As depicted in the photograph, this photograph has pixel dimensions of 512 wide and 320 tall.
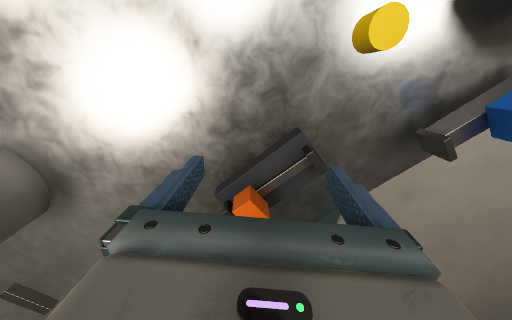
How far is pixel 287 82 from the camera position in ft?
1.310

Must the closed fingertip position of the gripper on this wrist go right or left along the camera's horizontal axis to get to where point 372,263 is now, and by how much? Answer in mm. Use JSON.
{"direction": "right", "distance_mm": 30}

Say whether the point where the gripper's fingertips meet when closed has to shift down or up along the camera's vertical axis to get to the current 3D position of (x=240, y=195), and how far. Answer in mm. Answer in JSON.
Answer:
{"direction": "down", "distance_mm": 71}

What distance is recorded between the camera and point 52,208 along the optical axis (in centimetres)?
51.9

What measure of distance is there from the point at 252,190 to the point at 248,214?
5.4 centimetres

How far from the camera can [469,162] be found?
141.2cm

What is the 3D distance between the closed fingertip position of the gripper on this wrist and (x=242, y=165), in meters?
0.322

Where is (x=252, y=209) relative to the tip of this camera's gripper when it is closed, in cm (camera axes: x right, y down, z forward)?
(-1.6, 9.4, 21.2)

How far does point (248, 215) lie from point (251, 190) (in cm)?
5.4

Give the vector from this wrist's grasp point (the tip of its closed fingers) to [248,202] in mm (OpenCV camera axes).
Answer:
(-24, 78, 204)

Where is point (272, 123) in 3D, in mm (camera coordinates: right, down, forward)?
(40, -89, 437)

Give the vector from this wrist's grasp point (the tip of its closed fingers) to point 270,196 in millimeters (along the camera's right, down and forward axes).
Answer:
(28, 82, 285)

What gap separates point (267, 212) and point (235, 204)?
7.4 centimetres

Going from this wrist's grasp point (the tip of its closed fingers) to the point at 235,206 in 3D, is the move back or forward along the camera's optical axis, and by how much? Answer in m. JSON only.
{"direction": "forward", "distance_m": 0.223}

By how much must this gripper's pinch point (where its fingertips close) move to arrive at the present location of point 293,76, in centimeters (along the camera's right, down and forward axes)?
(7.4, -19.3, 23.1)

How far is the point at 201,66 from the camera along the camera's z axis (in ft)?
1.247

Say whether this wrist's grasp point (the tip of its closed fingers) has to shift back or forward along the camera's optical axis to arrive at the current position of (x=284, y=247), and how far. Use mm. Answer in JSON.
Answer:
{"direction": "back", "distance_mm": 100}

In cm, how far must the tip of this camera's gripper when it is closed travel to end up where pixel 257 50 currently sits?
31.4

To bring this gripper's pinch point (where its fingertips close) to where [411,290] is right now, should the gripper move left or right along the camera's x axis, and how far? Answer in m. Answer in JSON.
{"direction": "right", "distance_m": 0.036}

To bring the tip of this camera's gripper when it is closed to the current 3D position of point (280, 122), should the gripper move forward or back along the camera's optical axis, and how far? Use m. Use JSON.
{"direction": "forward", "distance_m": 0.273}
